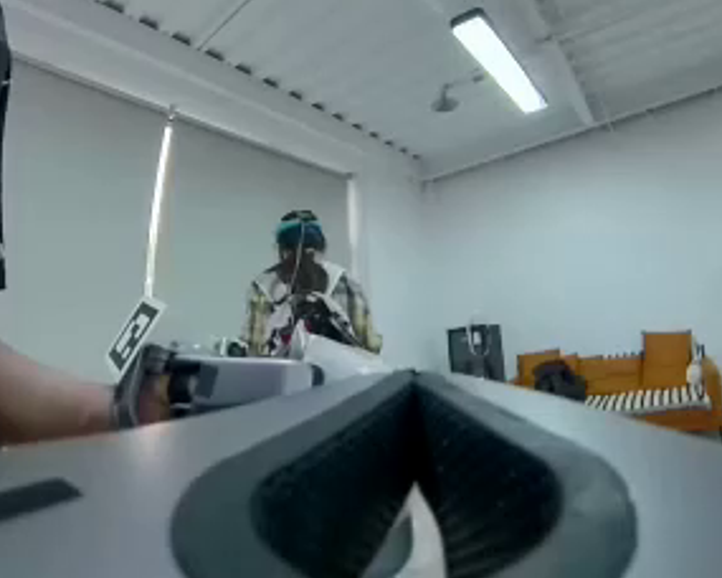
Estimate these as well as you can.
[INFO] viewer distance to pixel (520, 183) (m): 3.63
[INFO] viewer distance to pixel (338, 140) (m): 3.30
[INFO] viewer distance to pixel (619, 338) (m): 3.01
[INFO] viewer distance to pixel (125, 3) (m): 1.76
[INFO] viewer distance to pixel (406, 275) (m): 4.03
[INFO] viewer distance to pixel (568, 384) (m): 2.81
